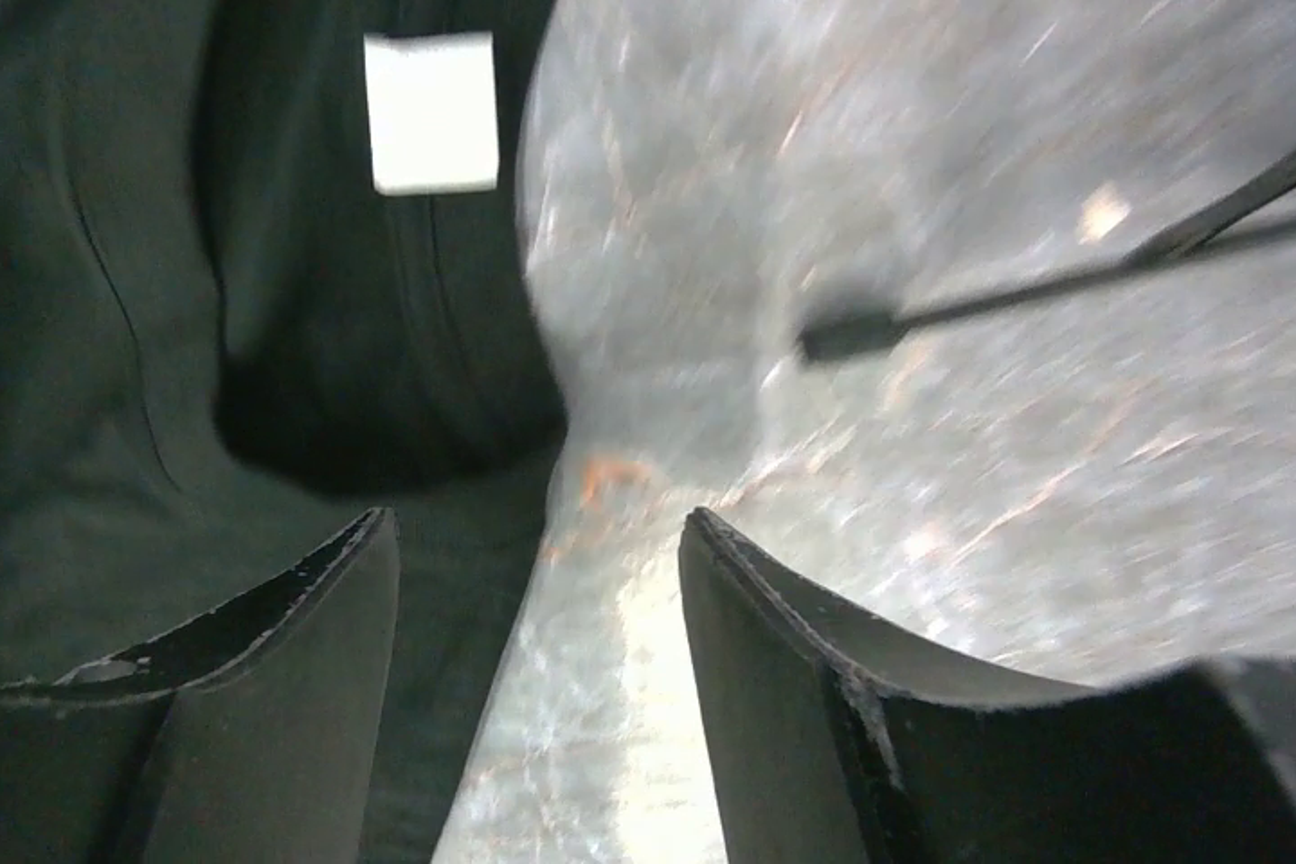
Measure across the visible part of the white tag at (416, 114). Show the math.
Actual size ≈ 2.7 cm
Opposite edges: (370, 117), (495, 109)
Size in pixels = √((495 - 370)² + (117 - 109)²) = 125 px
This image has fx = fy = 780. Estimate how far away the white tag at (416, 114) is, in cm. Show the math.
Distance from the camera = focal length × actual size / size in pixels = 780 × 2.7 / 125 = 16.8 cm
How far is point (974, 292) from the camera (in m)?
0.179
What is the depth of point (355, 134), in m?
0.170
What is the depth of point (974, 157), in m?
0.173
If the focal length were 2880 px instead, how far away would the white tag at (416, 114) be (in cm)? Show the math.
Distance from the camera = focal length × actual size / size in pixels = 2880 × 2.7 / 125 = 62.2 cm
